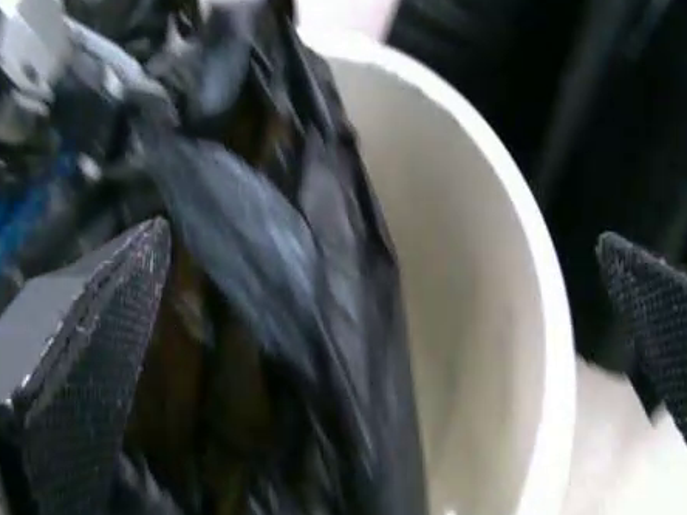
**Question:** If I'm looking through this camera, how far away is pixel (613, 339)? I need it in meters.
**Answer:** 0.412 meters

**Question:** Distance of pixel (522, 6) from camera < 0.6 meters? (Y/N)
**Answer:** Y

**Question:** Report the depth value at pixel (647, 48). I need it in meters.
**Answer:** 0.356 meters

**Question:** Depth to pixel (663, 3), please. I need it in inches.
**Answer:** 13.5 inches

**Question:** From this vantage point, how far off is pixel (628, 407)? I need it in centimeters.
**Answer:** 46.0 centimeters

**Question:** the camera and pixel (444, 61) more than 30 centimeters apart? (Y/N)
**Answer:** Y

